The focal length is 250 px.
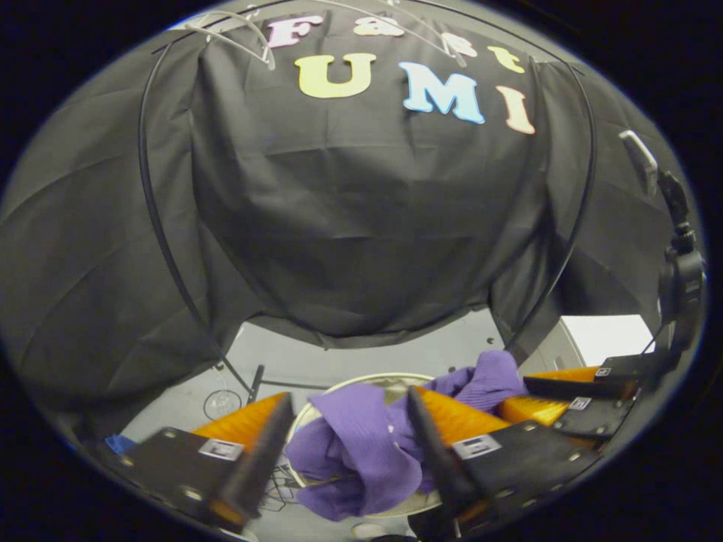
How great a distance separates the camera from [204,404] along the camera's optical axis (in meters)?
0.963

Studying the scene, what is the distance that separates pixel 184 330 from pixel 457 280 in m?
1.465

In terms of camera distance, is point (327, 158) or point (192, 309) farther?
point (327, 158)

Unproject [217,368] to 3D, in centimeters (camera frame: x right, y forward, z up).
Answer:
(-86.4, 116.2, -67.8)

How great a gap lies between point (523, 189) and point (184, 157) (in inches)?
61.49

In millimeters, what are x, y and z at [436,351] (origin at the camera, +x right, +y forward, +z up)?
(434, 1256, -518)

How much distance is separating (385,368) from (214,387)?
3.322 feet

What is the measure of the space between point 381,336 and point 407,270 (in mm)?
517

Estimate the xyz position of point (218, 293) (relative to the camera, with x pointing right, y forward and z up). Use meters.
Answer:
(-0.782, 1.147, -0.142)

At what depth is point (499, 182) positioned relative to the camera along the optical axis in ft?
2.718

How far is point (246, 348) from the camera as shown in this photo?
1258mm

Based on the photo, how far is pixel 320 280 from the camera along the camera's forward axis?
1.071 meters

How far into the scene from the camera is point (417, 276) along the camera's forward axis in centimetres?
107.4

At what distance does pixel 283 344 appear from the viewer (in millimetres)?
1291

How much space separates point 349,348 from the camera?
127.9 centimetres

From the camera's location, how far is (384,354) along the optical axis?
124.9 cm

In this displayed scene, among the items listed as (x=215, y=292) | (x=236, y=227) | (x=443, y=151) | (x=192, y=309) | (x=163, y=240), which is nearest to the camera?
(x=163, y=240)

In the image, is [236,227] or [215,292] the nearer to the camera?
[236,227]

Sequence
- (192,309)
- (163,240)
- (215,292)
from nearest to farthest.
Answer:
(163,240), (192,309), (215,292)

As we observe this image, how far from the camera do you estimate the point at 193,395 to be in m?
0.996

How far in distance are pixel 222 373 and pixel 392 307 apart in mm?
1091

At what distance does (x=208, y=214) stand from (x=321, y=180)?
606 millimetres

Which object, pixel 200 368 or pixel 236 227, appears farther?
pixel 200 368
